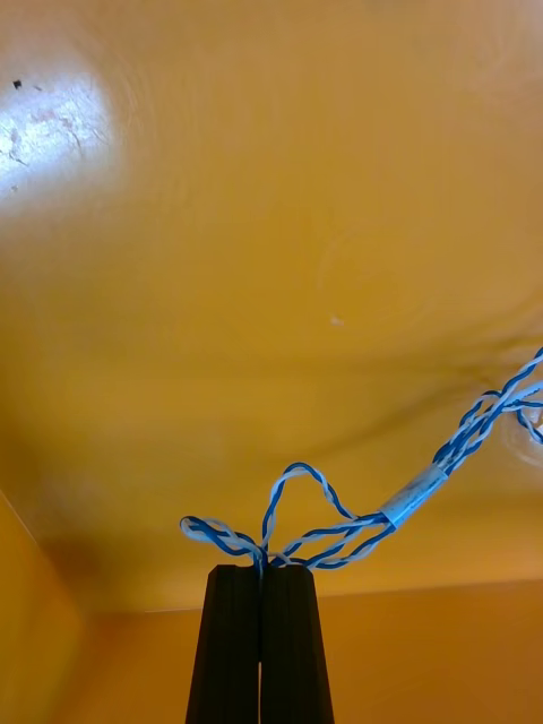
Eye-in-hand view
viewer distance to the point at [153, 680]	17.6 centimeters
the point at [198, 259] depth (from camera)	12.2 centimeters
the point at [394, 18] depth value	9.4 centimeters
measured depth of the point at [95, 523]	17.5 centimeters
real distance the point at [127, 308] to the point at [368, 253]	7.0 centimeters
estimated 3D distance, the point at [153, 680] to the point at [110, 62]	21.0 centimeters
